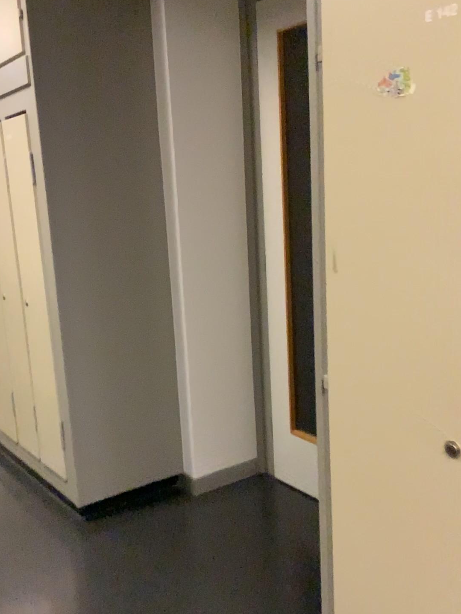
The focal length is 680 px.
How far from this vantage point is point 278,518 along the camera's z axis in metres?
2.94

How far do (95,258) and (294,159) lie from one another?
0.92m

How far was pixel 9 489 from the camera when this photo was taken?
11.0 feet

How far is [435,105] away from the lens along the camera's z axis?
1.21 meters

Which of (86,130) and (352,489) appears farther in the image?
(86,130)

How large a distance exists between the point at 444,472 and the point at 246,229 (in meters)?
2.03

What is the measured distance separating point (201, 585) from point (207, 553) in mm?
223

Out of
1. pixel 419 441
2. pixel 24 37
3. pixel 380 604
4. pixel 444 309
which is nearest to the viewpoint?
pixel 444 309

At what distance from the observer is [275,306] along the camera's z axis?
10.4 ft

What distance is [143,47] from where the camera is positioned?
9.54 feet

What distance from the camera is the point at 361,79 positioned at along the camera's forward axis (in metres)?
1.33

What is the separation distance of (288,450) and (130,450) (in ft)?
2.38

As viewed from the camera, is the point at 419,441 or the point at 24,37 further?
the point at 24,37

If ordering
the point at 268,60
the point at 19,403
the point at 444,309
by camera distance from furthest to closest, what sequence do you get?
the point at 19,403 → the point at 268,60 → the point at 444,309

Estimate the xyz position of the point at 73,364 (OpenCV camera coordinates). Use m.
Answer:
(-0.66, 0.24, 2.85)

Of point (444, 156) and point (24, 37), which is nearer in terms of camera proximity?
point (444, 156)

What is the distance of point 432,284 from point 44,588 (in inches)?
75.8

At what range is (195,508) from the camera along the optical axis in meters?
3.07

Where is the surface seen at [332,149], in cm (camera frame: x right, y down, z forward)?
(21, -32, 143)

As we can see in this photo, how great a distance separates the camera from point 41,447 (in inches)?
129

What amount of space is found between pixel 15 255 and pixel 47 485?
3.76 feet

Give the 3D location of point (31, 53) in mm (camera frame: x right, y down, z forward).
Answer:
(-788, -1003, 2715)

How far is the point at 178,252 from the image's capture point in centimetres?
305
